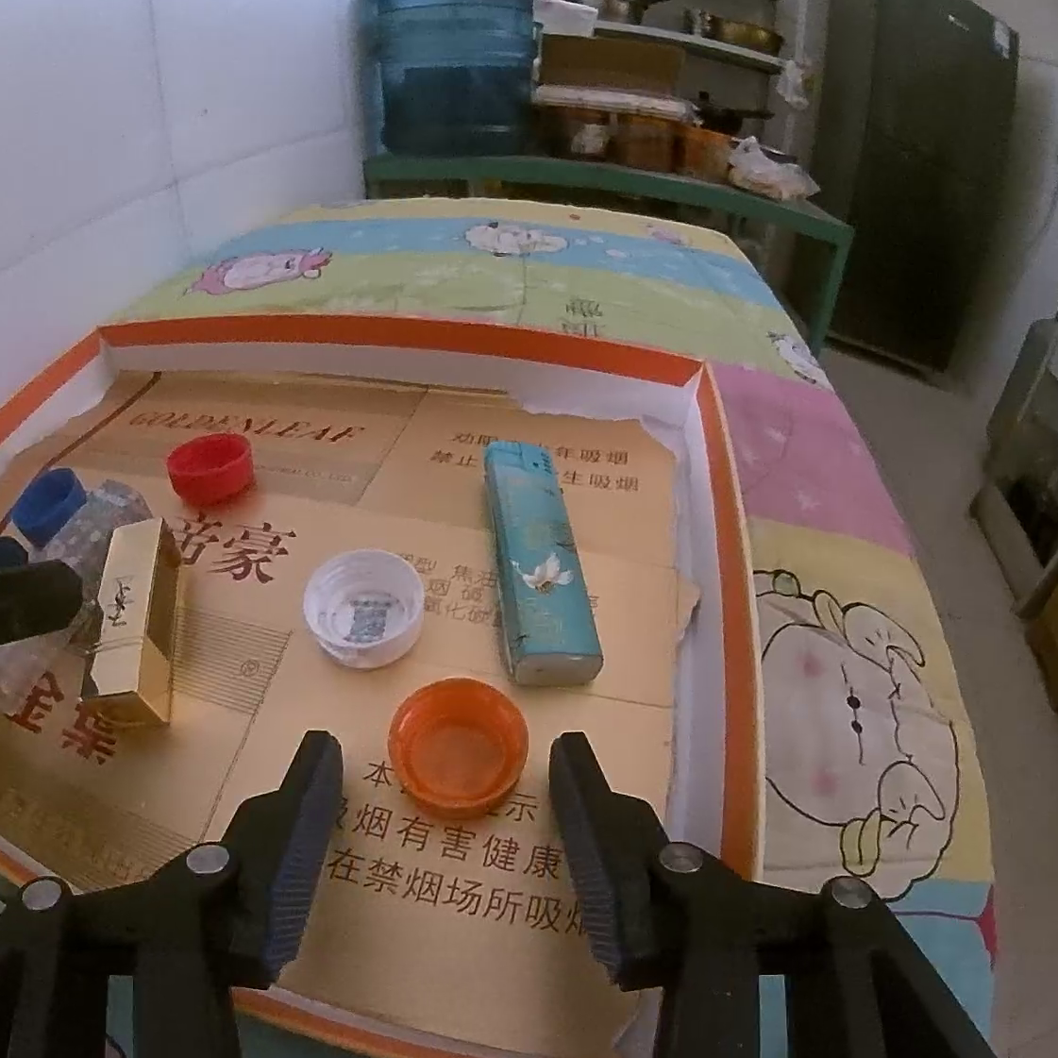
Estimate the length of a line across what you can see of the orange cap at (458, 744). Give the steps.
Real span ≈ 3.1 cm
Endpoints: (428, 684), (492, 811)
Span in the image = sqrt((492 - 428)^2 + (811 - 684)^2) = 142 px
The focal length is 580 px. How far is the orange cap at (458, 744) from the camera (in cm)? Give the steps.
Depth = focal length * real span / span in the image = 580 * 3.1 / 142 = 12.7 cm
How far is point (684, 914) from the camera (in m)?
0.07
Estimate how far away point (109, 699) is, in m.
0.12
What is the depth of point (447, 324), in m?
0.21
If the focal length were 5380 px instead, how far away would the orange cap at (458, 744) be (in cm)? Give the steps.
Depth = focal length * real span / span in the image = 5380 * 3.1 / 142 = 117.5 cm
